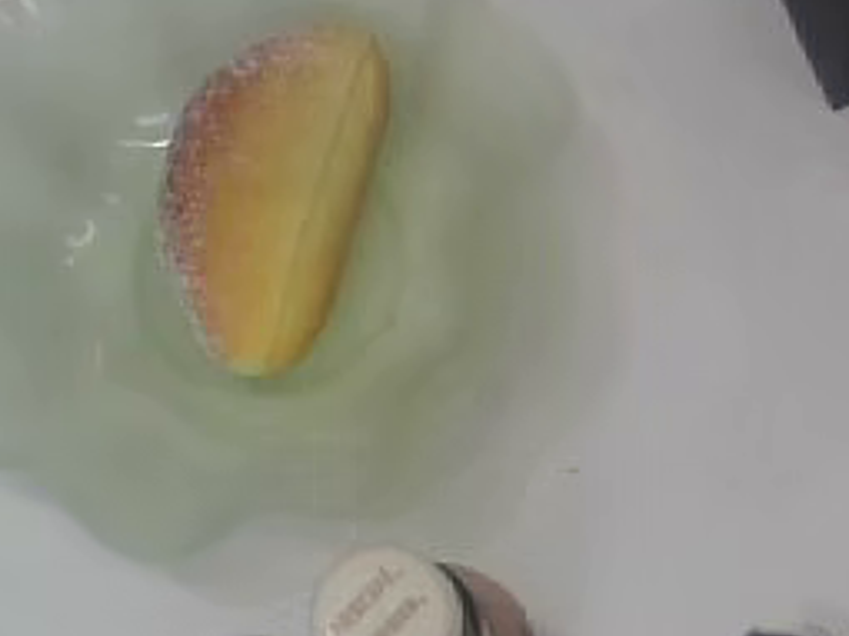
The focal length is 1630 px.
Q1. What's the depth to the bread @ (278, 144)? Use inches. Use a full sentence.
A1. Along the camera's viewing axis, the bread @ (278, 144) is 19.8in out.

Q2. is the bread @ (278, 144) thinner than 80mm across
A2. yes

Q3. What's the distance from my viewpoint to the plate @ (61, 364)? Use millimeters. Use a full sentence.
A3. Along the camera's viewing axis, the plate @ (61, 364) is 528mm out.

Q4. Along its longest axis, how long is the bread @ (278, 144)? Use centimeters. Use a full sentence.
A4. The object referred to as the bread @ (278, 144) is roughly 10.8cm long.

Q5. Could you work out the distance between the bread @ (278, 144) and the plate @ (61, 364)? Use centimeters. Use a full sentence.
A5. A straight line from the bread @ (278, 144) to the plate @ (61, 364) would be 10.3cm long.

